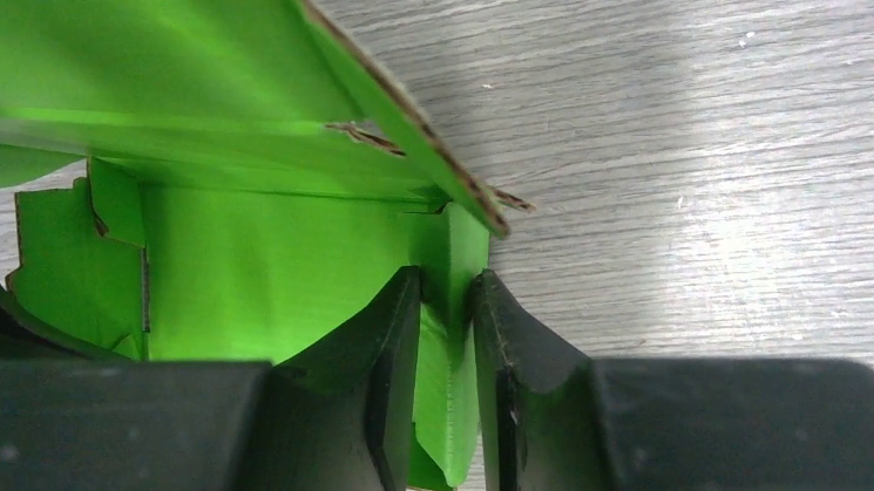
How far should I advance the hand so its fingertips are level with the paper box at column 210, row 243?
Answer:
2.1 cm.
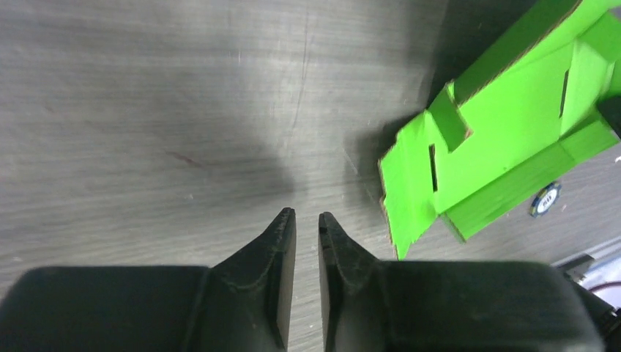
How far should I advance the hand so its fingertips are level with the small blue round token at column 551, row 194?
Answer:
10.0 cm.
